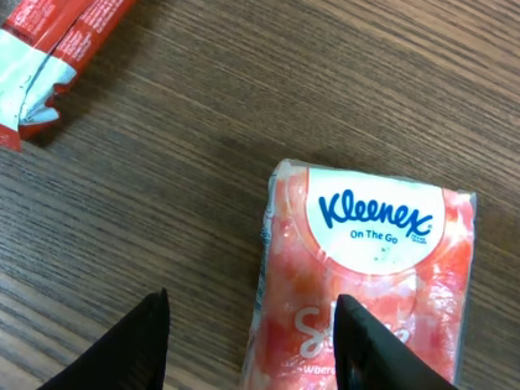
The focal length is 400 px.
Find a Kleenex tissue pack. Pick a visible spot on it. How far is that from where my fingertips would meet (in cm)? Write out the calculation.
Where the fingertips would meet: pixel (250, 313), depth ~ 9.5 cm
Kleenex tissue pack: pixel (373, 279), depth ~ 10.0 cm
Ahead = object depth - fingertip depth = 10.0 - 9.5 = 0.5 cm
Right of the fingertips ~ 3.1 cm
Down from the fingertips ~ -0.7 cm
Distance = sqrt(ahead**2 + right**2 + down**2) = sqrt(0.5**2 + 3.1**2 + (-0.7)**2) = 3.2 cm
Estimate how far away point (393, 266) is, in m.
0.10
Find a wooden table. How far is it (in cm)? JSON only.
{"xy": [453, 57], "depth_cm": 13.4}
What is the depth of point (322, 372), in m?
0.10
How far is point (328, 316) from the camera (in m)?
0.10
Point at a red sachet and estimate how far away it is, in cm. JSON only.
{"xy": [58, 31], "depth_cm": 11.3}
